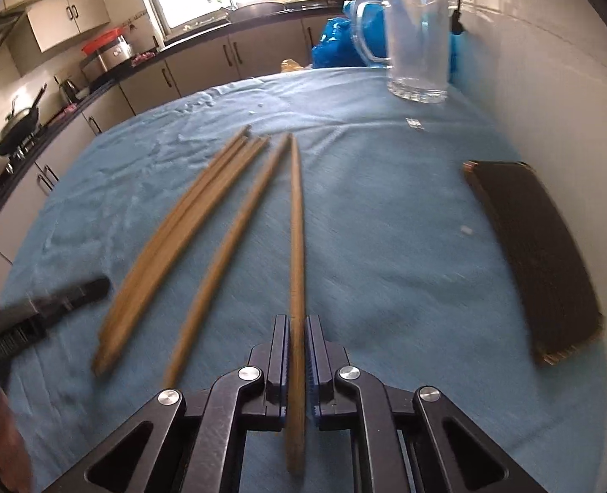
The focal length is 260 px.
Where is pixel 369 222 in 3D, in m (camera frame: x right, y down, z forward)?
(0.042, -0.015, 0.160)

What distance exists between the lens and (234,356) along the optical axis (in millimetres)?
123

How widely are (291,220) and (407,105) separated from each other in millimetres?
209

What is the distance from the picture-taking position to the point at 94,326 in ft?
0.463

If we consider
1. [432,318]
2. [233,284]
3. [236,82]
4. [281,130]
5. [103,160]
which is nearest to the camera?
[432,318]

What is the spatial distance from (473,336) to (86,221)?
1.187 feet

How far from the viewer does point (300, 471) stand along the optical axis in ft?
0.280

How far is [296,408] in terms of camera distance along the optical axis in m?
0.103

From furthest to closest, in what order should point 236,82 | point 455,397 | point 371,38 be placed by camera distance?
point 371,38 → point 236,82 → point 455,397

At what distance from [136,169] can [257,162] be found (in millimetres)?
165

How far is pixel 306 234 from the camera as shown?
161mm

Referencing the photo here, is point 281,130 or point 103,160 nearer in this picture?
point 281,130

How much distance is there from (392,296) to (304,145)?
15.1 centimetres

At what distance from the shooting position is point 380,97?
263 mm

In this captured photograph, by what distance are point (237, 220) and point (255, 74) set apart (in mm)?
1284

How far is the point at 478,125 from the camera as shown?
0.707ft

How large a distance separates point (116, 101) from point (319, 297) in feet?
5.342

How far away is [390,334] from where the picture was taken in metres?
0.119

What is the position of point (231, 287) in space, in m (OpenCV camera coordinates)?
(-0.042, 0.024, 0.147)

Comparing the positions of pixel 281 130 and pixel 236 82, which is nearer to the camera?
pixel 281 130

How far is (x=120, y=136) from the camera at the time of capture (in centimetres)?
34.5

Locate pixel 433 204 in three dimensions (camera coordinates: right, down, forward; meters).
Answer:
(0.090, -0.029, 0.162)

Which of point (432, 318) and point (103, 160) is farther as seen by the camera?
point (103, 160)
